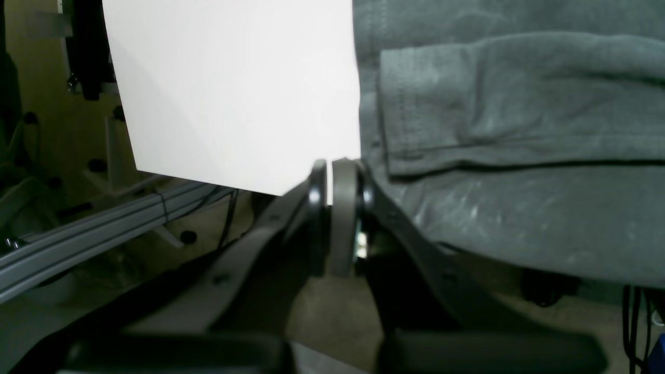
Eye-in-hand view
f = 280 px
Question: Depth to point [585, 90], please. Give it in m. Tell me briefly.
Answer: 0.120 metres, roughly.

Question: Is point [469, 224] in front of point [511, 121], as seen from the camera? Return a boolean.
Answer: False

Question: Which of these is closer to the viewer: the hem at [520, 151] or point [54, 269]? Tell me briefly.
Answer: The hem at [520, 151], I think.

